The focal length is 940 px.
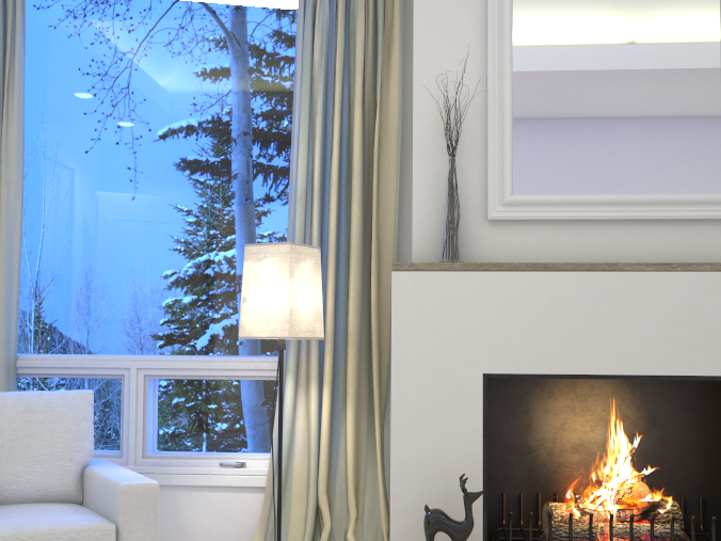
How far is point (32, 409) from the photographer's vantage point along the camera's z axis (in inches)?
123

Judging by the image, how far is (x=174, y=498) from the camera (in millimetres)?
3538

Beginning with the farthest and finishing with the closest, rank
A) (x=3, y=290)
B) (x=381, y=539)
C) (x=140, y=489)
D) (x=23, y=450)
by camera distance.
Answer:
1. (x=3, y=290)
2. (x=381, y=539)
3. (x=23, y=450)
4. (x=140, y=489)

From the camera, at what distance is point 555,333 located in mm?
2970

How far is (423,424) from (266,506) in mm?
819

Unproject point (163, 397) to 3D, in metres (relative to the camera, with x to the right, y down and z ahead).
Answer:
(-0.75, 0.48, 3.59)

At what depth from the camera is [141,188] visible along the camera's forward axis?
147 inches

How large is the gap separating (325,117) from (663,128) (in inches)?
47.8

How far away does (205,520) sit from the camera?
352 cm

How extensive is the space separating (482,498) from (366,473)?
592mm

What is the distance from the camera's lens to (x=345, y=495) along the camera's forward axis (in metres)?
3.41

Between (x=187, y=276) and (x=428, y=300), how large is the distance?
43.7 inches

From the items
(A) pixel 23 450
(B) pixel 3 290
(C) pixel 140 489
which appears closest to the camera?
(C) pixel 140 489

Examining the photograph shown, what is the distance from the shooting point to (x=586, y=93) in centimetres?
311

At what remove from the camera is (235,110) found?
3.71 meters

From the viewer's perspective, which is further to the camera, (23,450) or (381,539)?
(381,539)

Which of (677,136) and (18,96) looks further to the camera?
(18,96)

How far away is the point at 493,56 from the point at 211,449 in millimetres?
1760

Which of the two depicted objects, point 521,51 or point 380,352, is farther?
point 380,352

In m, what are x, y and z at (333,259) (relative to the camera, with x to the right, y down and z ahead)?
(-0.10, -0.04, 3.44)

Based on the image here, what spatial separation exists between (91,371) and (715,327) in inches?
88.8

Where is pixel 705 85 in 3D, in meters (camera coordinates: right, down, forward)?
(1.12, -0.60, 3.07)

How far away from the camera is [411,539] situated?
9.72ft
